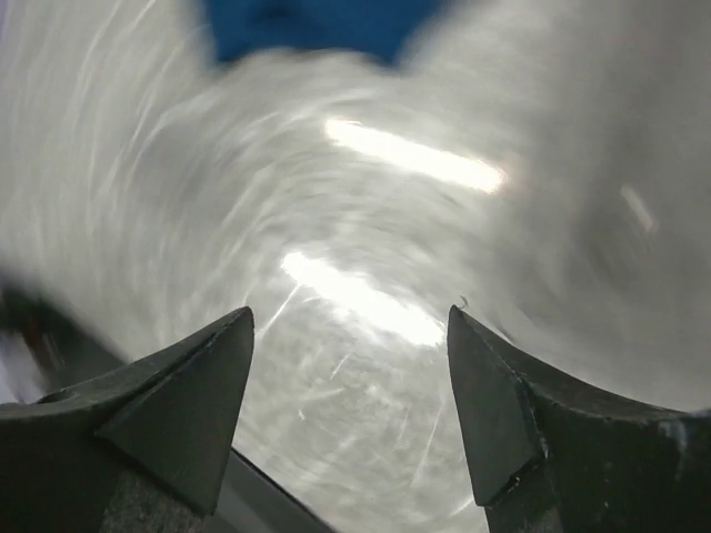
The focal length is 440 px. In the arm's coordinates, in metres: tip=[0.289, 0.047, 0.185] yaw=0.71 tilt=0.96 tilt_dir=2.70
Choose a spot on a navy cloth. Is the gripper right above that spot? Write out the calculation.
Navy cloth: at (369, 27)
Going straight down, the gripper lands at: (489, 282)
Error right in the image ≈ -0.094 m
Error up in the image ≈ 0.199 m
Image right, in the arm's axes = (cos(yaw), sin(yaw)) = (cos(0.71), sin(0.71)) = (0.758, 0.652)
Image up, in the arm's axes = (-sin(yaw), cos(yaw)) = (-0.652, 0.758)
Move = error right × image right + error up × image up = -0.094 × (0.758, 0.652) + 0.199 × (-0.652, 0.758) = (-0.201, 0.090) m
Goal = tip + move = (0.289, 0.047) + (-0.201, 0.090) = (0.088, 0.137) m
Distance to move = √((-0.201)² + 0.090²) = 0.220 m
Lined up (within 0.02 m)? 0.220 ≥ 0.02, so no
